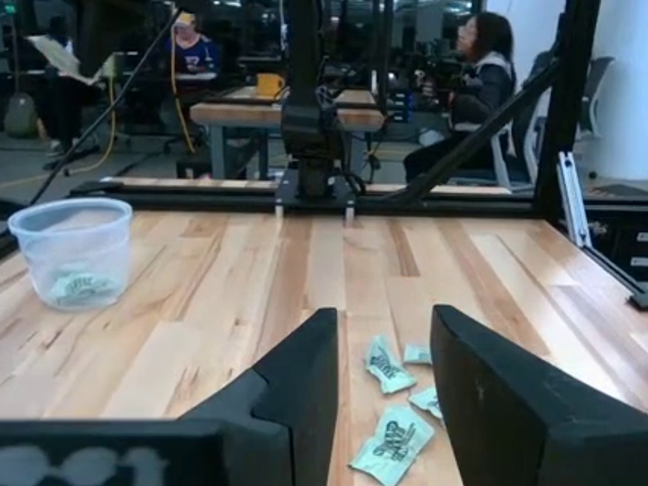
How far is the pale green packet located at (x=387, y=456) beyond where the jaws currently end, along the gripper axis? (Unit: inches) Just the number.
6
